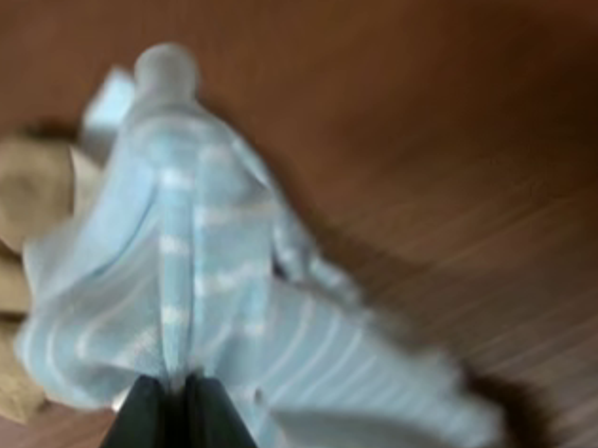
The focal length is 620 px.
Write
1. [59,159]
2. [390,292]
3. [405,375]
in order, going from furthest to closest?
1. [390,292]
2. [405,375]
3. [59,159]

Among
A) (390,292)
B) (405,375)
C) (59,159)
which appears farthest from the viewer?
(390,292)

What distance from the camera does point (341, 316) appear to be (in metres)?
0.233

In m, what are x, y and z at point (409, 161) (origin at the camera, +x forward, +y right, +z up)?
(0.263, 0.044, 0.026)

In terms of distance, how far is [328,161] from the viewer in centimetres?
26.0

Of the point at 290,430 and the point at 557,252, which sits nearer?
the point at 290,430

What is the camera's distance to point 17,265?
0.721 ft

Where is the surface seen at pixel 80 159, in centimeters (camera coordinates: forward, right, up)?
(21.8, -8.1, 2.4)

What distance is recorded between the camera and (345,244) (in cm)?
26.1

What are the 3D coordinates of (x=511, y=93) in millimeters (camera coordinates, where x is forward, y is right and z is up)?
(267, 86, 54)

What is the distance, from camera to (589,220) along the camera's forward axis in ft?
0.885

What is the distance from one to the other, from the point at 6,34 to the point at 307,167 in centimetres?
14.4

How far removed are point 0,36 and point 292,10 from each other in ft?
0.420

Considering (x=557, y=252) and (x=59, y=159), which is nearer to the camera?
(x=59, y=159)

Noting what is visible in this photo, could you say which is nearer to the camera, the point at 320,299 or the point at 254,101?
the point at 320,299

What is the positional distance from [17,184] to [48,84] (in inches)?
2.19

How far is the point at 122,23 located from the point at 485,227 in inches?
6.85

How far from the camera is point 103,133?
0.804 feet

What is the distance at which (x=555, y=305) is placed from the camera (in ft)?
0.880

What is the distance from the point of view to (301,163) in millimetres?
259

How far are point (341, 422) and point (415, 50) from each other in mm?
151

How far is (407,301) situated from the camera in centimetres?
26.3

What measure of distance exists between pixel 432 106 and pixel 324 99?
4.4cm
